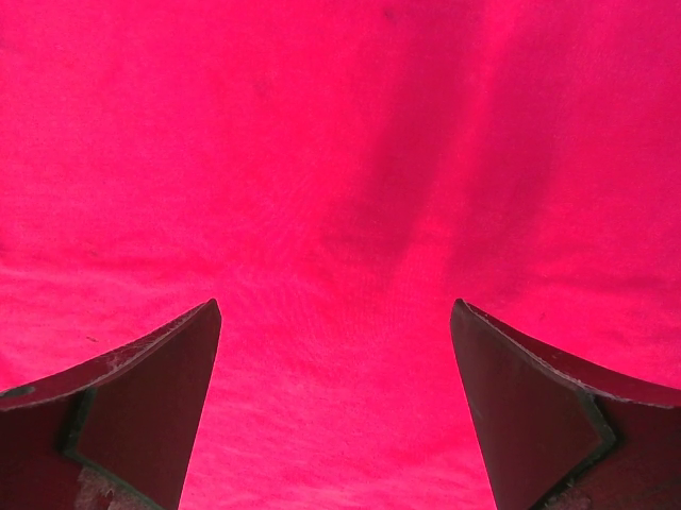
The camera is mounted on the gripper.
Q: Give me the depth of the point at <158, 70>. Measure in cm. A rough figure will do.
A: I'd estimate 18 cm.
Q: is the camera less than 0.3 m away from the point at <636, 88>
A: Yes
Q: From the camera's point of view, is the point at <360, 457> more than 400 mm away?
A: No
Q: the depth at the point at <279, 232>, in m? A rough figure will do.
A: Somewhere near 0.19 m.
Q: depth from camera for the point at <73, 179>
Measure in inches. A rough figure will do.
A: It's 8 in away.
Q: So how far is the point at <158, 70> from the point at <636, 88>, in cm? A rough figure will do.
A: Looks like 19 cm.
